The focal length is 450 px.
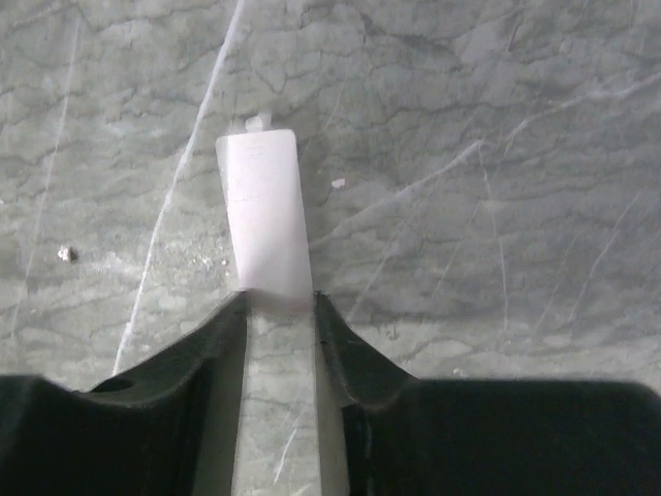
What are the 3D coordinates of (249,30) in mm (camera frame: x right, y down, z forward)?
(-24, -64, 129)

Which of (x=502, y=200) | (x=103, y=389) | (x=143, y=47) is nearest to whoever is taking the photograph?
(x=103, y=389)

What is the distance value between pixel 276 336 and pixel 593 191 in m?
0.119

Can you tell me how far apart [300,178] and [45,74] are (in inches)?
3.33

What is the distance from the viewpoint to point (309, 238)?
15.3 cm

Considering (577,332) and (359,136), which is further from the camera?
(577,332)

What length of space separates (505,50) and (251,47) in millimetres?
75

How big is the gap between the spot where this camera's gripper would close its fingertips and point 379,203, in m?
0.046

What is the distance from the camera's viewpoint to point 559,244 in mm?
158

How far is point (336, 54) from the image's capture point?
13.3 centimetres

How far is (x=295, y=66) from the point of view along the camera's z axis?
13.4 centimetres

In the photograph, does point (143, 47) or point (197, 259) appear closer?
point (143, 47)

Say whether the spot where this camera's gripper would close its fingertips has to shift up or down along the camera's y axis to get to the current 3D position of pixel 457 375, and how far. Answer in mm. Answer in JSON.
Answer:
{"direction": "down", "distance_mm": 31}

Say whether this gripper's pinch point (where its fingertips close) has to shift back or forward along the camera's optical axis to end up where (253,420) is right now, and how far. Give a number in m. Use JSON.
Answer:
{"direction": "forward", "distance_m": 0.031}

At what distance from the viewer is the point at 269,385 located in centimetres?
17.4

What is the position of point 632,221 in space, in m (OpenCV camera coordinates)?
(0.100, -0.009, 0.156)

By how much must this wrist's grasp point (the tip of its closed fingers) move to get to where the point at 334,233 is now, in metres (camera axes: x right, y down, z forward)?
(0.018, -0.023, 0.004)

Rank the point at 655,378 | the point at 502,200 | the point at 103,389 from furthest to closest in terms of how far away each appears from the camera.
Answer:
the point at 655,378 → the point at 502,200 → the point at 103,389

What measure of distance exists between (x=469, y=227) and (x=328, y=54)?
7.2 cm

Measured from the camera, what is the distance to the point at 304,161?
144 millimetres

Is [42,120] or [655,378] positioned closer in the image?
[42,120]

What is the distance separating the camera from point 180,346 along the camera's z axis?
9.4 centimetres

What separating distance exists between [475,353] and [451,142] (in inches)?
3.15

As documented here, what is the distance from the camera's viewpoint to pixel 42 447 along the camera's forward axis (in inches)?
1.33

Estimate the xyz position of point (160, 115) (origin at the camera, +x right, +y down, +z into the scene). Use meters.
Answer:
(-0.053, -0.042, 0.137)

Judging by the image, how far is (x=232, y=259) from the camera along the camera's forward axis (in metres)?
0.155

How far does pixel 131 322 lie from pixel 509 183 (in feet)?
0.464
